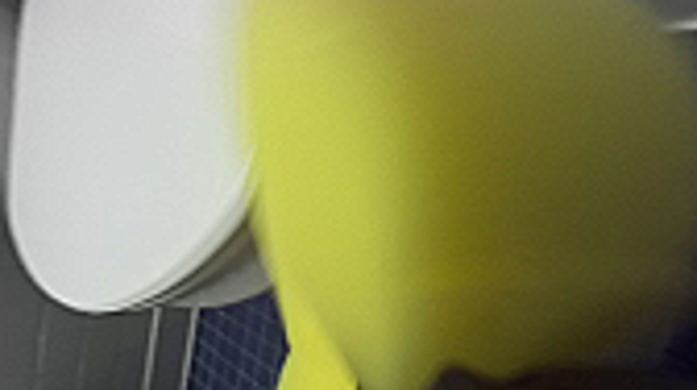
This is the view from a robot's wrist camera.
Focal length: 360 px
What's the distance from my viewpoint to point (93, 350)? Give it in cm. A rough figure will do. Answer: 82 cm
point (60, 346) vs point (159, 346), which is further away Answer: Point (159, 346)
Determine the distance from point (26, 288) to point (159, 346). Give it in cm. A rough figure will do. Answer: 34 cm
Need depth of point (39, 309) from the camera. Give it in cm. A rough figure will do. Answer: 73 cm
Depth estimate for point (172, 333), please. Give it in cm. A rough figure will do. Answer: 96 cm
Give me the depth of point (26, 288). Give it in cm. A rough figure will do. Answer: 71 cm
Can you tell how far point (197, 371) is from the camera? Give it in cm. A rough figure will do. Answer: 94 cm
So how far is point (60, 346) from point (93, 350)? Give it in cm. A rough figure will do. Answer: 7 cm
